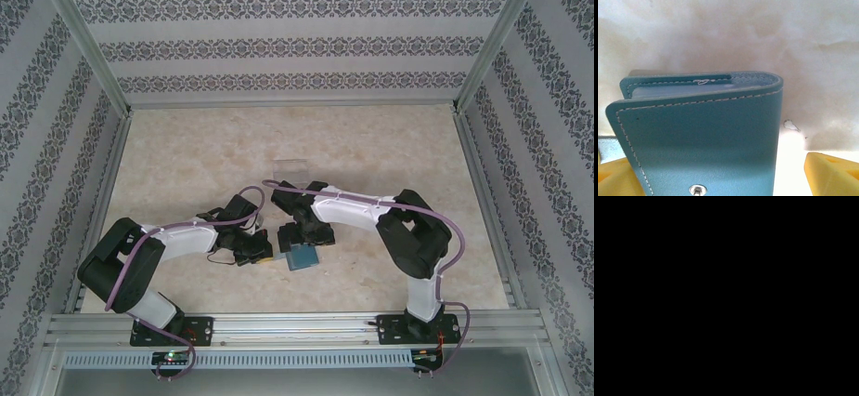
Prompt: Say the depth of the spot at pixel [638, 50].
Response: Approximately 8 centimeters.

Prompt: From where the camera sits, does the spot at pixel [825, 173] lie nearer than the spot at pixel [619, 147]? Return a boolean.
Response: true

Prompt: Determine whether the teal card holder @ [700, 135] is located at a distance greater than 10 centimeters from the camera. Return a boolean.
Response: false

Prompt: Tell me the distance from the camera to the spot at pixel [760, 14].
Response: About 7 centimeters from the camera.

